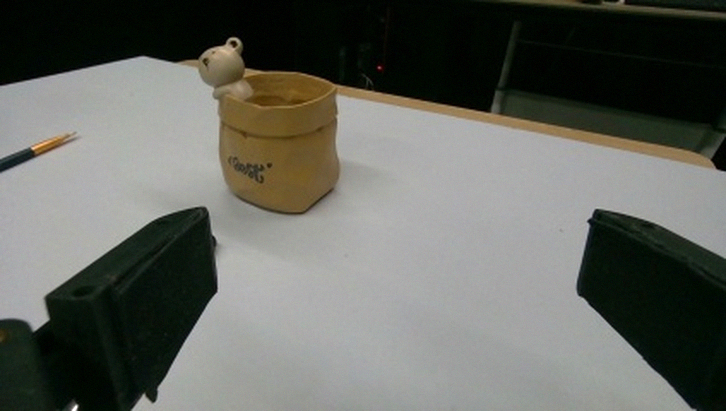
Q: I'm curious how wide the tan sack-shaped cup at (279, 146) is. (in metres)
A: about 0.076 metres
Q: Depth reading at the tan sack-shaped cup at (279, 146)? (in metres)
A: about 0.226 metres
